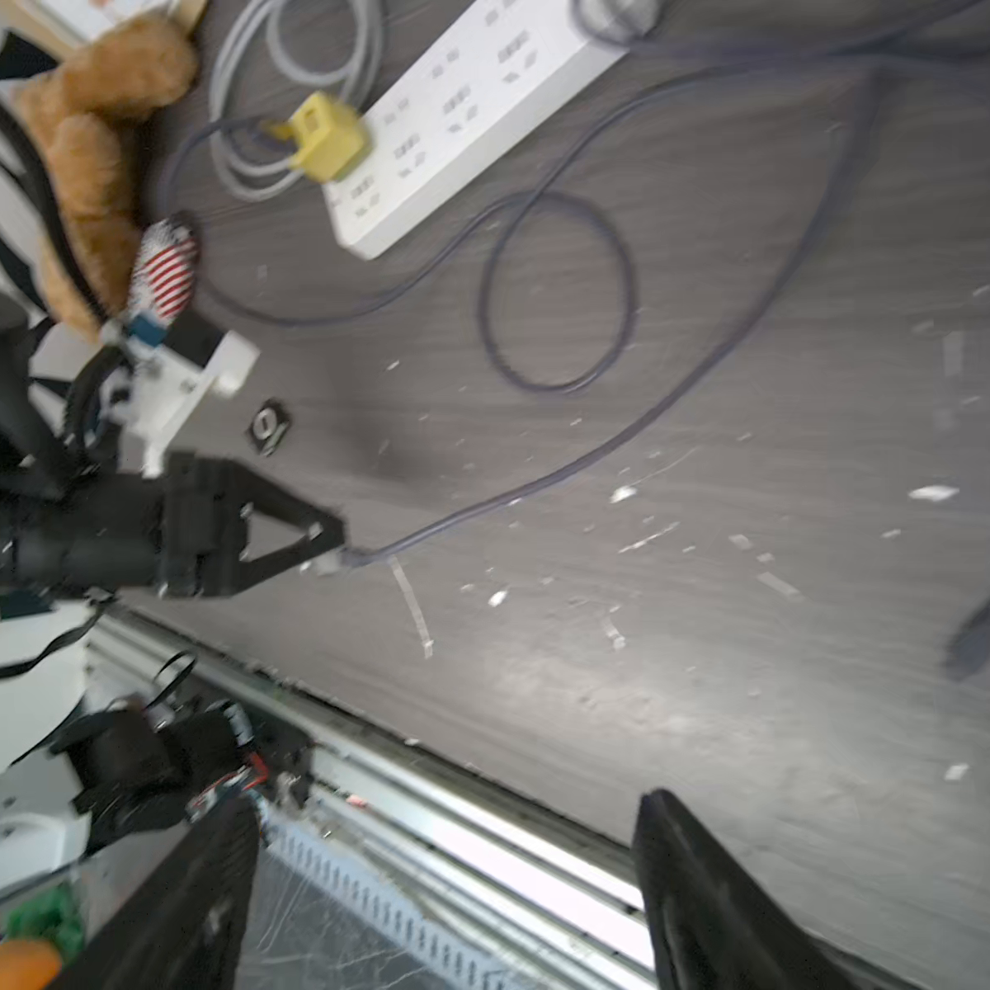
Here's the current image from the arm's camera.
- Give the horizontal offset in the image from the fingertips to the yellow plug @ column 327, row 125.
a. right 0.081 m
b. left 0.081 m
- b.
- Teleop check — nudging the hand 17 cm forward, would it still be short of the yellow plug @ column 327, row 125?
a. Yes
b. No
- a.
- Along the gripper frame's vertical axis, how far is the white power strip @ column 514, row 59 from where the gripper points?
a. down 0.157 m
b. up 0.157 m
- b.
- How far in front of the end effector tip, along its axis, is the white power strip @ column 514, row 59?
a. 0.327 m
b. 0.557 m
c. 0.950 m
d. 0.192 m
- a.
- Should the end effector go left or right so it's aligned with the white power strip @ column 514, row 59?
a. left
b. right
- b.
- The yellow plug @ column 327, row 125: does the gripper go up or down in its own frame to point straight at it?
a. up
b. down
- a.
